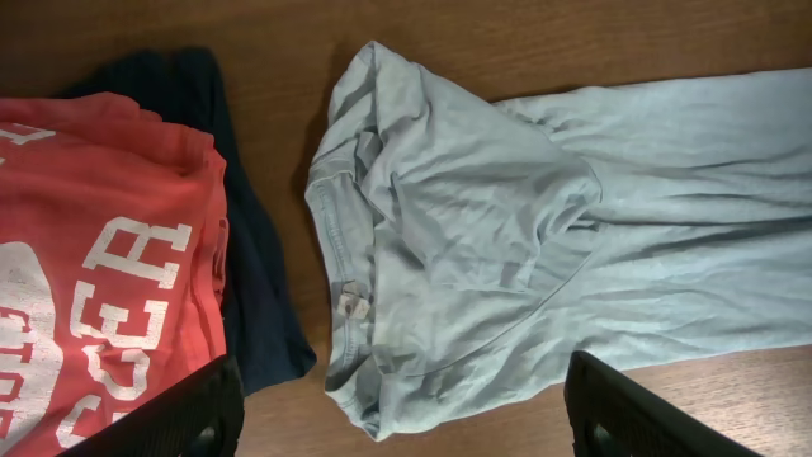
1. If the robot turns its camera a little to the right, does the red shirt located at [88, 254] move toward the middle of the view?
no
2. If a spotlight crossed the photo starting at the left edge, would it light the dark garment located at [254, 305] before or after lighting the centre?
before
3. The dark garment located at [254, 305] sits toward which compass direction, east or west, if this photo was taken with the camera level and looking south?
east
